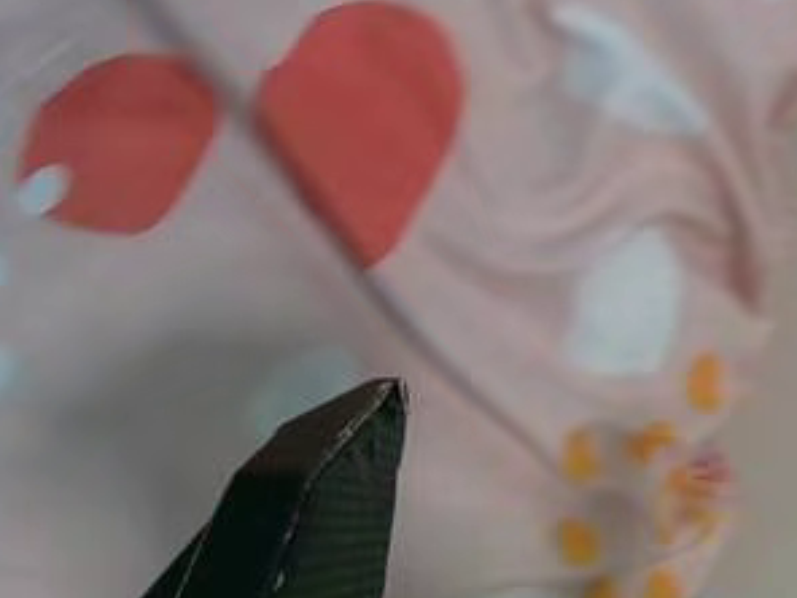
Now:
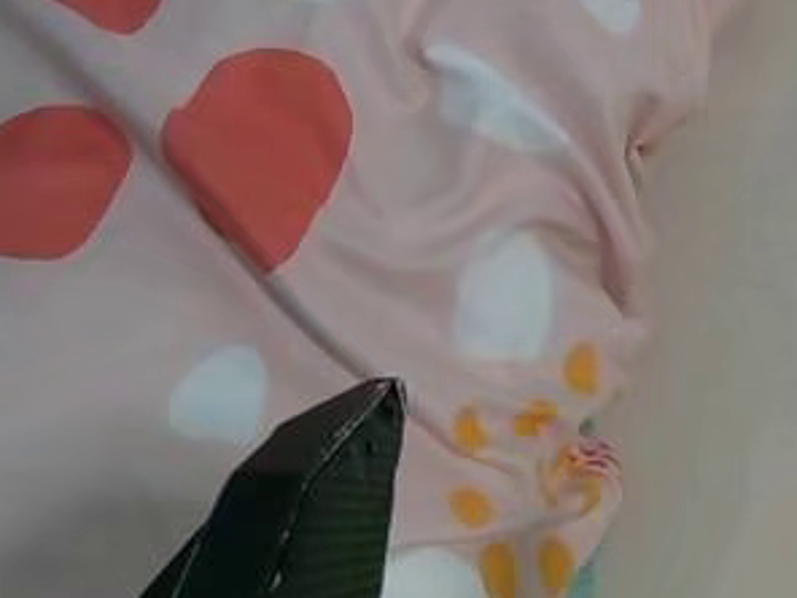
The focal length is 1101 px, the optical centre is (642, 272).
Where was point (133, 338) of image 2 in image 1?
[214, 331]
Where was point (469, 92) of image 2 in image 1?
[599, 63]
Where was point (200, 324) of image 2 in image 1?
[288, 319]
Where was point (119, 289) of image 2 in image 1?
[201, 274]
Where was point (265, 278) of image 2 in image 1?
[363, 273]
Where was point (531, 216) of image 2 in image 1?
[661, 210]
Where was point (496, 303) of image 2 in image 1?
[617, 310]
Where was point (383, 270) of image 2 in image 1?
[493, 268]
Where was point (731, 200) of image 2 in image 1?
out of view
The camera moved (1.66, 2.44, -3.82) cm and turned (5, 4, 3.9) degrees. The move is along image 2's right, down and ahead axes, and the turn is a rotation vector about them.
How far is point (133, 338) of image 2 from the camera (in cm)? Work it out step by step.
In image 1: (214, 331)
Lens distortion: small
Corrected for the turn = (214, 331) rotated by (-5, -4, -3.9) degrees = (127, 464)
Parallax in y = 464 - 338 = 126 px
Pixels from centre = 464 - 272 = 192 px
Depth = (focal length × move down - pixels from centre × move ahead) / parallax = (1101 × 2.44 - 192 × (-3.82)) / 126 = (2686.44 - (-733.44)) / 126 = 3419.88 / 126 = 27.1 cm
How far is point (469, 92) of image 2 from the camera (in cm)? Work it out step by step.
In image 1: (599, 63)
Lens distortion: small
Corrected for the turn = (599, 63) rotated by (-5, -4, -3.9) degrees = (512, 166)
Parallax in y = 166 - 92 = 74 px
Pixels from centre = 166 - 272 = -106 px
Depth = (focal length × move down - pixels from centre × move ahead) / parallax = (1101 × 2.44 - (-106) × (-3.82)) / 74 = (2686.44 - 404.92) / 74 = 2281.52 / 74 = 30.8 cm
